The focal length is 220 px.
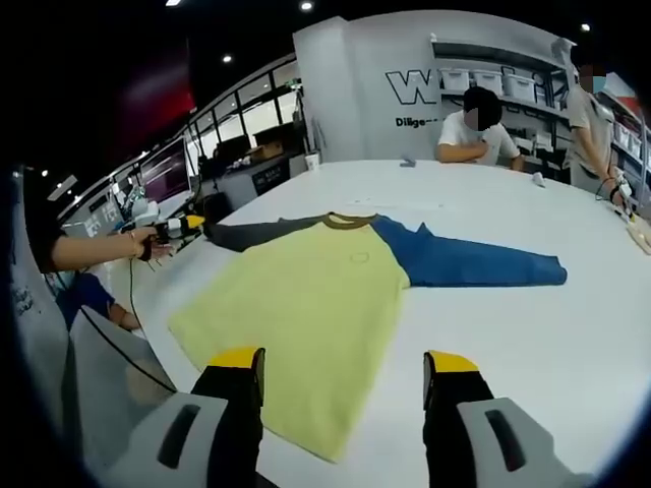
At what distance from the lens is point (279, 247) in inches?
17.64

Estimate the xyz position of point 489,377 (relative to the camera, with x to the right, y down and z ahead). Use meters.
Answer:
(0.163, 0.133, 0.157)

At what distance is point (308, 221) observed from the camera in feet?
1.737

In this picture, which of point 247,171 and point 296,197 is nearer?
point 296,197

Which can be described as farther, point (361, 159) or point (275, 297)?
point (361, 159)

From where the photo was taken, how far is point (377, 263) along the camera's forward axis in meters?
0.348

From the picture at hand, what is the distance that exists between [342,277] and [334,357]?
0.140m

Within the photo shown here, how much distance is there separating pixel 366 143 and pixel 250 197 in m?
1.591

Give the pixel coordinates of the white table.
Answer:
[570,336]

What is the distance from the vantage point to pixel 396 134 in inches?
92.72

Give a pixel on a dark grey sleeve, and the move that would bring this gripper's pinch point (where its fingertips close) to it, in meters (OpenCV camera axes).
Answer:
(259, 232), offset (-0.212, -0.111, 0.405)

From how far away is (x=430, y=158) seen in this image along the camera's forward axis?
7.654 ft

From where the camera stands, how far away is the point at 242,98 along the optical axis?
3.218 m

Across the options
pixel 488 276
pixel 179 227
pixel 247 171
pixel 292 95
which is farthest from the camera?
pixel 292 95

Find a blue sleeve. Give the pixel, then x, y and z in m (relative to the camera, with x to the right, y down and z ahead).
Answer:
(479, 266), at (0.231, 0.021, 0.292)

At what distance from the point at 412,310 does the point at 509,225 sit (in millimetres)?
350

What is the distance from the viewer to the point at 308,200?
67.8 centimetres

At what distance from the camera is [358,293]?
304 millimetres

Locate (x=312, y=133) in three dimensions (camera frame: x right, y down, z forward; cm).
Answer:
(-30.2, -150.9, 238.2)

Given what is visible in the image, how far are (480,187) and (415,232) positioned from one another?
1.354 feet
